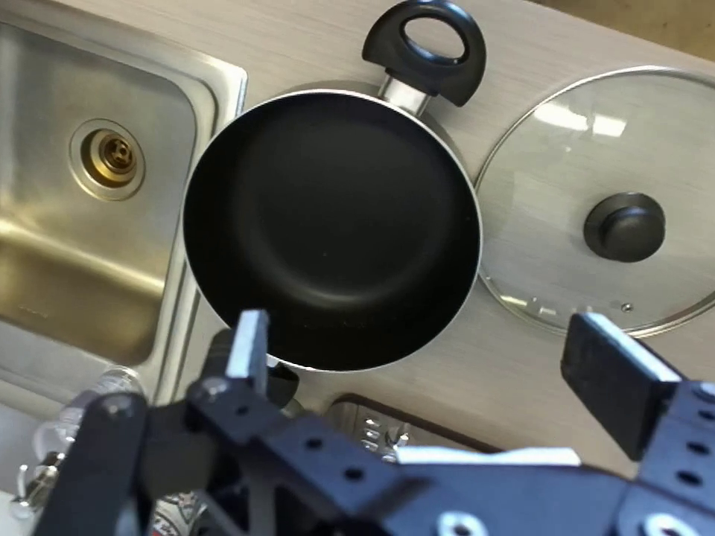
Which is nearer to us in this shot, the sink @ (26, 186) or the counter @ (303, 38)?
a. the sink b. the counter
b. the counter
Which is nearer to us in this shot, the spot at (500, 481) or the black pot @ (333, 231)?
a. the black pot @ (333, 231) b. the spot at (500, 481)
b. the spot at (500, 481)
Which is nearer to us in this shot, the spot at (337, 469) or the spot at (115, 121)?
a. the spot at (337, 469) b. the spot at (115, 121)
a. the spot at (337, 469)
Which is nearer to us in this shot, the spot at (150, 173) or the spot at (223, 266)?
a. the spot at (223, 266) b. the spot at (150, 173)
a. the spot at (223, 266)
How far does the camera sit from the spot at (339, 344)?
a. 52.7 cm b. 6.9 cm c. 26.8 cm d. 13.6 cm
a. 52.7 cm
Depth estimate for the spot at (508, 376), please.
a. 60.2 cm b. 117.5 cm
a. 60.2 cm
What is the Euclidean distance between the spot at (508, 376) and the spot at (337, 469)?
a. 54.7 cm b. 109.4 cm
a. 54.7 cm
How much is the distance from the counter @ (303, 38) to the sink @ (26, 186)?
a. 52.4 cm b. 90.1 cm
a. 52.4 cm
